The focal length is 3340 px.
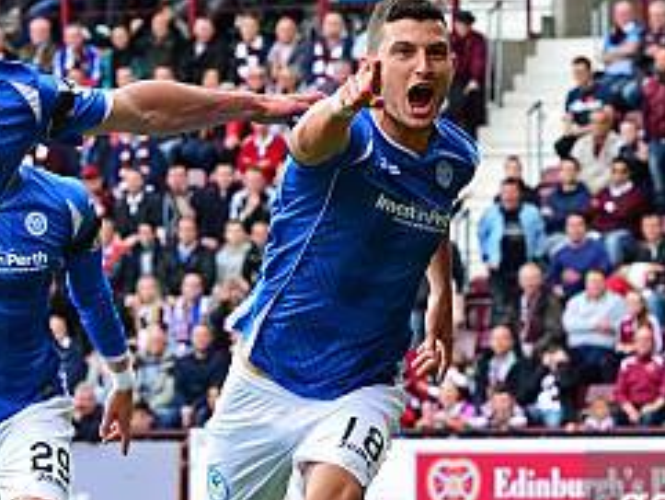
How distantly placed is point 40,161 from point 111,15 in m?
3.62

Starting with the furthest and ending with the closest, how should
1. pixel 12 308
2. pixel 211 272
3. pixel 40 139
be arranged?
pixel 211 272, pixel 12 308, pixel 40 139

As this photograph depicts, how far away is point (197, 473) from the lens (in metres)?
30.0

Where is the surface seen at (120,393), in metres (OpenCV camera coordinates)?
(-0.81, 0.54, 12.68)

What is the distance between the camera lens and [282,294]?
36.9ft

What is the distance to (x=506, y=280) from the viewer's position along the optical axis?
3125 centimetres

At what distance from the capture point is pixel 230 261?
32.2m

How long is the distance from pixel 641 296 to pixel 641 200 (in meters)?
1.57

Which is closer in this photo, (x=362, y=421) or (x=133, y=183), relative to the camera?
(x=362, y=421)

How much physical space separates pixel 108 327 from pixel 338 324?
1.74m

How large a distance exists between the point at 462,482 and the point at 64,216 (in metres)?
16.8

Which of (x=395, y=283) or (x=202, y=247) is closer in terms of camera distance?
(x=395, y=283)

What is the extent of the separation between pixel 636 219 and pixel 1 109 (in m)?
21.9

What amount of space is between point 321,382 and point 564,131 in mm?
22475

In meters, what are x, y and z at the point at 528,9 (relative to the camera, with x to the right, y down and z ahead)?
(2.12, -2.60, 36.15)

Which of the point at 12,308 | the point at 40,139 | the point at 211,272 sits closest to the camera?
the point at 40,139

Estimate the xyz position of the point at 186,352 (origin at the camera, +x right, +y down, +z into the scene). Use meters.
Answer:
(-1.38, 0.96, 31.46)

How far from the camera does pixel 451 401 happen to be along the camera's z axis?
30.0m

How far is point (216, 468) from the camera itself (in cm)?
1134

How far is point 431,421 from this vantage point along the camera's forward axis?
29.7 meters

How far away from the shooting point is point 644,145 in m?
31.7

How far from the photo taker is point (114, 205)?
34.2 metres

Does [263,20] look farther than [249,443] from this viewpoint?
Yes
